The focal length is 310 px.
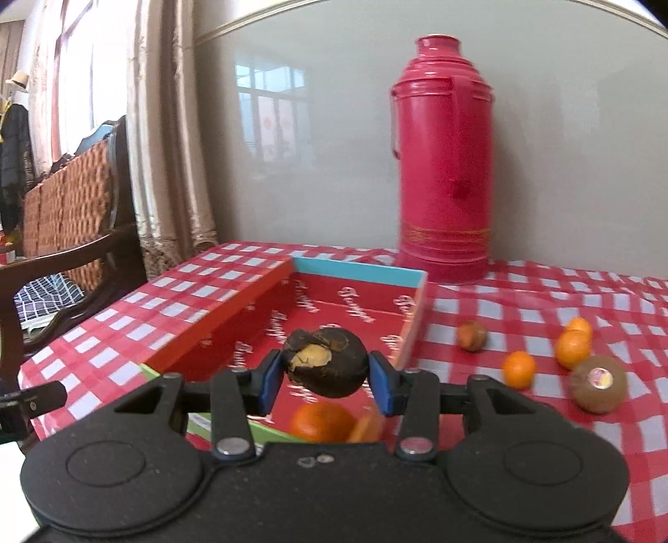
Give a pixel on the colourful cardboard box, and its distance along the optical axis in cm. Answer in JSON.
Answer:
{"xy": [359, 272], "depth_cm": 35.1}

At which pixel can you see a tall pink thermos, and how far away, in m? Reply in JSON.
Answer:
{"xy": [443, 167], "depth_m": 0.352}

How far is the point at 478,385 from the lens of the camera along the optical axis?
81 mm

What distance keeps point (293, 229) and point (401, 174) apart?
11.90 inches

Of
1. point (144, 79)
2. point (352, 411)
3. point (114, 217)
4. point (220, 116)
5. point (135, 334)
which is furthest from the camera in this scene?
point (114, 217)

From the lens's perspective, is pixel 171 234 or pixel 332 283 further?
pixel 171 234

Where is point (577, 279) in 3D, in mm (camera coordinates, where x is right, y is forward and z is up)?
(406, 381, 6)

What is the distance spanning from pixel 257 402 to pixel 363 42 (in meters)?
0.603

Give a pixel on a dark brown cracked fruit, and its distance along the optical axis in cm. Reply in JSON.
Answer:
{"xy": [328, 368], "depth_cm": 11.8}

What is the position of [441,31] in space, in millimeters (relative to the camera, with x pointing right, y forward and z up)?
(201, 382, 439)

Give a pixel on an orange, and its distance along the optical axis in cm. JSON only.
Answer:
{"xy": [322, 422], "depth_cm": 17.2}

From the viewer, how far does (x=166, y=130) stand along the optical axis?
57.6cm

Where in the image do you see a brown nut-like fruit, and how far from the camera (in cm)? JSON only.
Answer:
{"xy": [472, 335], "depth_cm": 26.5}

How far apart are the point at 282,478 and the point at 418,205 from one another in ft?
1.316

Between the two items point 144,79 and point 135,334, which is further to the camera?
point 144,79

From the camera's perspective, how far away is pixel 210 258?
0.577m

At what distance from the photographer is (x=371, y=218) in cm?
57.9

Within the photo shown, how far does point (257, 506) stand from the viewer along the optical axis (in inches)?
1.60

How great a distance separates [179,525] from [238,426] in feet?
0.100

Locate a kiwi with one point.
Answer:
(598, 383)

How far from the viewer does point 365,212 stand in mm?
580

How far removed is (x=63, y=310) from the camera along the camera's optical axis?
587 millimetres

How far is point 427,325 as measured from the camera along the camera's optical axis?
32.6 cm
